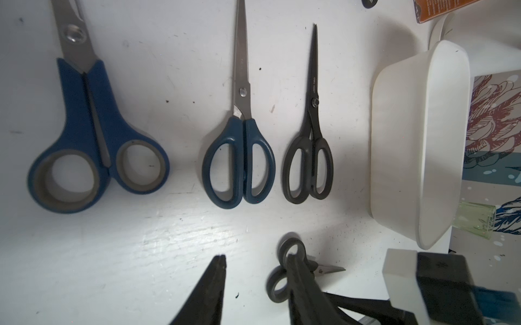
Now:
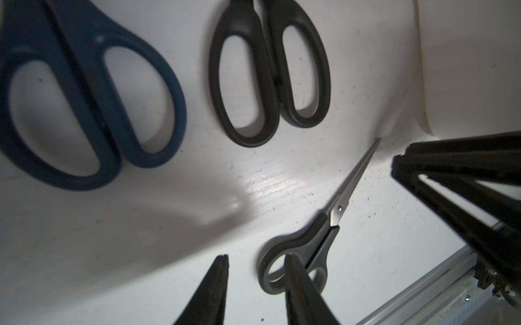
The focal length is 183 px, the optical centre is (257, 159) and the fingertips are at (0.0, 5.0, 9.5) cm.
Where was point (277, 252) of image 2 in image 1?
[278, 277]
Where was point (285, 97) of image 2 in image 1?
[313, 182]
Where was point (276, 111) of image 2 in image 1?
[309, 188]
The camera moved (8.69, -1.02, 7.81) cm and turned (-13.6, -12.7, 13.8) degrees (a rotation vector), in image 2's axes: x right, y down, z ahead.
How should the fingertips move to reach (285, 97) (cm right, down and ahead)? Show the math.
In image 1: (313, 182)
Lens distortion: small
Corrected for the turn = (313, 182) rotated by (13.6, 12.7, -13.8) degrees = (361, 118)
Disparity in x = 361 − 285 = 76 px
Pixels from centre = 361 − 257 = 104 px
Depth = (focal length × move right − pixels from centre × move ahead) / disparity = (183 × 8.69 − 104 × 7.81) / 76 = (1590.27 − 812.24) / 76 = 778.03 / 76 = 10.2 cm
Right of the camera ≈ 1.5 cm
Down from the camera ≈ -3.2 cm
From the fingertips = (right, down, depth) − fingertips = (1.5, -3.2, 10.2) − (0.0, 5.0, 9.5) = (1.5, -8.2, 0.7) cm
Would the fingertips close on that exact spot? no
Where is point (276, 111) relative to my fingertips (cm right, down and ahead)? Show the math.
In image 1: (309, 188)
Lens distortion: small
Corrected for the turn = (309, 188) rotated by (13.6, 12.7, -13.8) degrees = (357, 125)
Disparity in x = 357 − 276 = 81 px
Pixels from centre = 357 − 257 = 100 px
Depth = (focal length × move right − pixels from centre × move ahead) / disparity = (183 × 8.69 − 100 × 7.81) / 81 = (1590.27 − 781) / 81 = 809.27 / 81 = 10.0 cm
Right of the camera ≈ 1.0 cm
Down from the camera ≈ -2.4 cm
From the fingertips = (right, down, depth) − fingertips = (1.0, -2.4, 10.0) − (0.0, 5.0, 9.5) = (1.0, -7.4, 0.5) cm
Would the fingertips close on that exact spot? no
